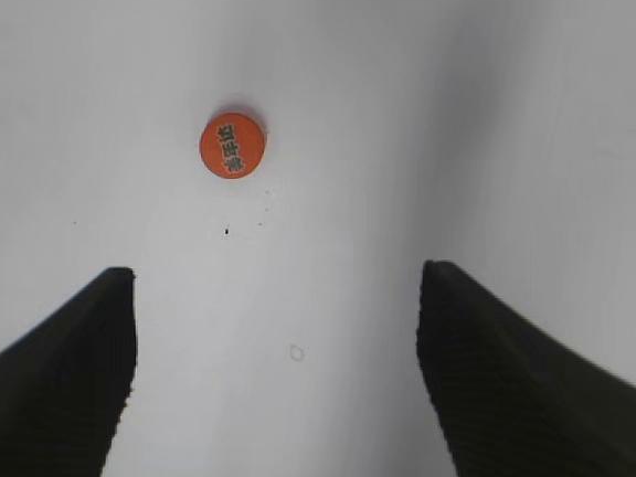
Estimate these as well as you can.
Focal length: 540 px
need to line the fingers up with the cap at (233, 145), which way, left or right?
left
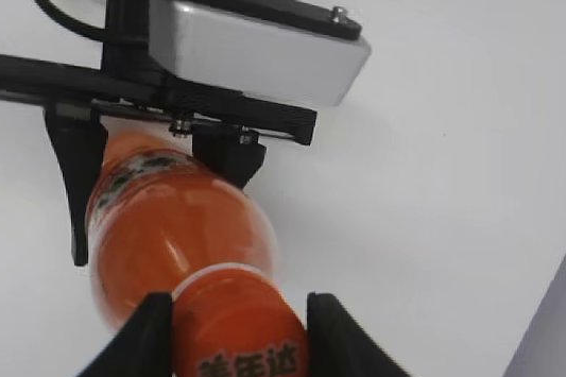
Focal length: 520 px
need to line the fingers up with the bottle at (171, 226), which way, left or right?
left
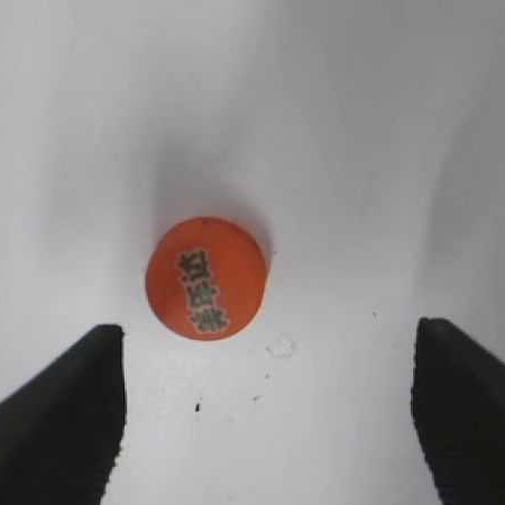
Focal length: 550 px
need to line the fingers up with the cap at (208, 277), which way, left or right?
left
